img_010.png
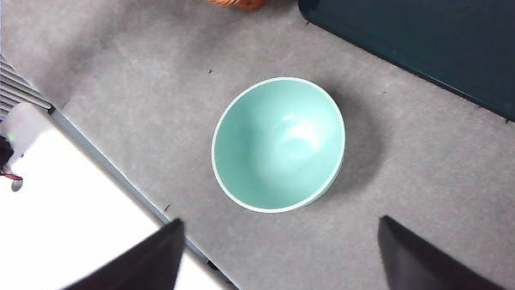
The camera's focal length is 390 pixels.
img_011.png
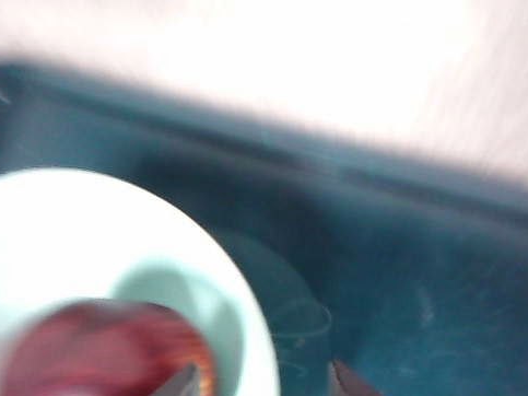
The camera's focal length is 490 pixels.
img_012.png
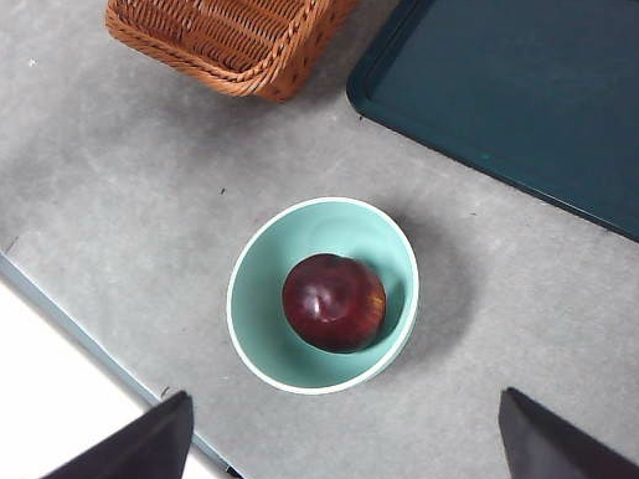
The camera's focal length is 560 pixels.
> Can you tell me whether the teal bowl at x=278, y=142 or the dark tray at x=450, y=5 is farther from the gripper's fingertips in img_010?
dark tray
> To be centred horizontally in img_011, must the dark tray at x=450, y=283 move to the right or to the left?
left
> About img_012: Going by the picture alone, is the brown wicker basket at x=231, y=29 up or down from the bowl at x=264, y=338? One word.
up
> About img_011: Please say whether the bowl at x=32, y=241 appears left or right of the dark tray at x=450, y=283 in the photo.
left
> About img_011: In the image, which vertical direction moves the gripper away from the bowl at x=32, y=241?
down
